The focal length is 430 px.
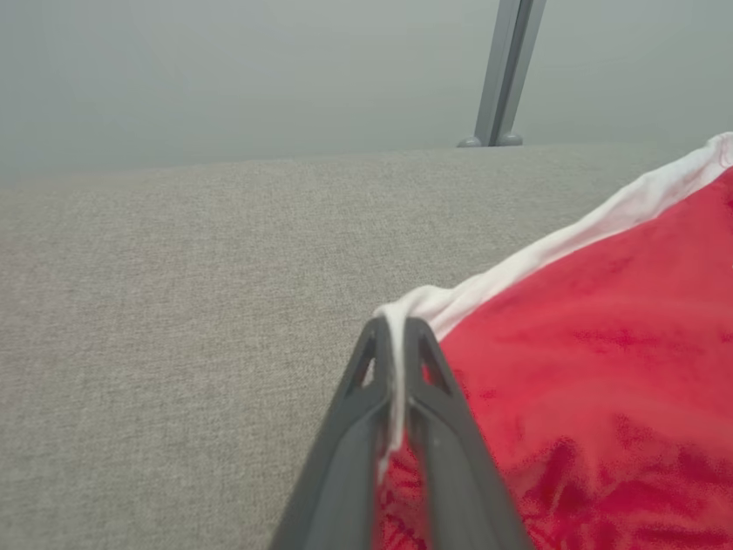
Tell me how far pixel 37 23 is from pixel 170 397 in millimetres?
521

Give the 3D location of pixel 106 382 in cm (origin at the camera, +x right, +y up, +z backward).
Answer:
(-9.3, -3.9, -16.0)

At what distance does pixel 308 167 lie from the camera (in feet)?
0.972

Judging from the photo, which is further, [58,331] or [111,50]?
[111,50]

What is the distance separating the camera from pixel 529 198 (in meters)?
0.260

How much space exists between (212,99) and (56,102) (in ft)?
0.566

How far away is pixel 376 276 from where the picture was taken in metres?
0.201

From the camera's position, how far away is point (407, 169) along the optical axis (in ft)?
0.973

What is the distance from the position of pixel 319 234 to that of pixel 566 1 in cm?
55.6

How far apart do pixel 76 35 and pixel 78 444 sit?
514 mm

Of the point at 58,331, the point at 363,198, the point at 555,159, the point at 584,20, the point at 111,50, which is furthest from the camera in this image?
the point at 584,20

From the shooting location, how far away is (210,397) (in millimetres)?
154

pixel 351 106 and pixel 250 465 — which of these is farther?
pixel 351 106

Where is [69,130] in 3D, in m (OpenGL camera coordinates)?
(-0.356, 0.174, -0.547)

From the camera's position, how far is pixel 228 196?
0.263 m

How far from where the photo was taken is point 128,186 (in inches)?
10.95

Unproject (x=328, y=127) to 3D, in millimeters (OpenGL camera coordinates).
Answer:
(-50, 201, -602)

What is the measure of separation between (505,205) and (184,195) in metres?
0.191

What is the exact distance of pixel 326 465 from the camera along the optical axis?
0.065 metres

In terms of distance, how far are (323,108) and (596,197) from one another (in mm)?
416

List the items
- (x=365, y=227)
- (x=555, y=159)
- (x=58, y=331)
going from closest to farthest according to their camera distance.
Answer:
(x=58, y=331) → (x=365, y=227) → (x=555, y=159)

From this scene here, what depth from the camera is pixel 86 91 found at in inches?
20.64
